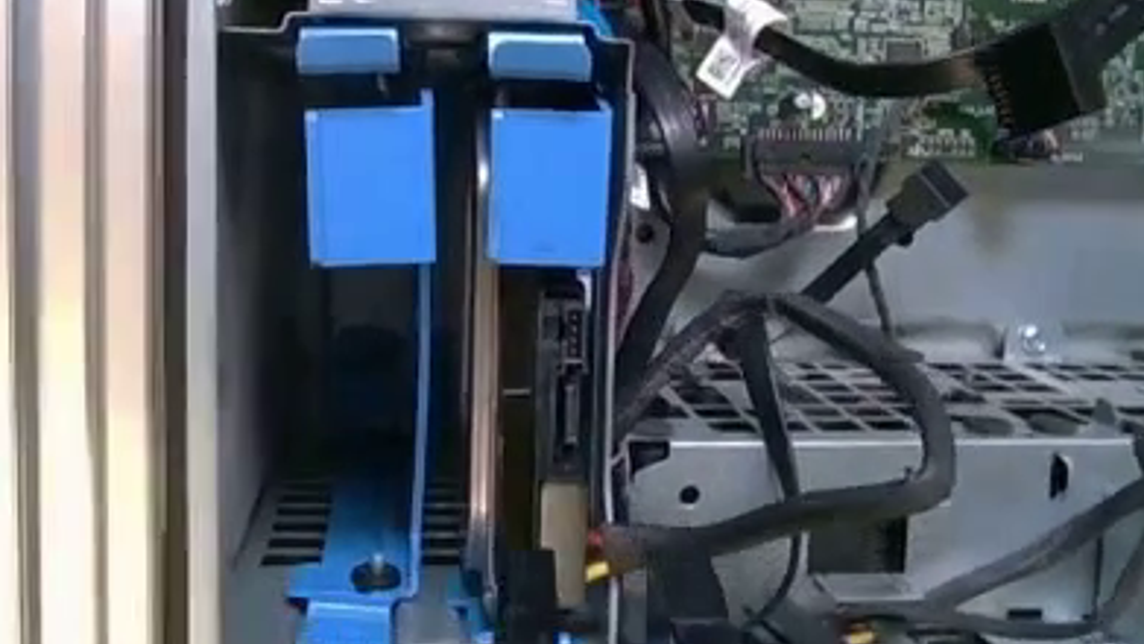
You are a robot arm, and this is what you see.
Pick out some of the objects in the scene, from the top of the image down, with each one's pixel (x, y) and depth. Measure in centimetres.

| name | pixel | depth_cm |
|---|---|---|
| black power cable | [662, 98] | 23.0 |
| black power cable | [887, 124] | 33.6 |
| black power cable | [934, 191] | 31.1 |
| black power cable | [756, 238] | 32.9 |
| black power cable | [753, 349] | 26.8 |

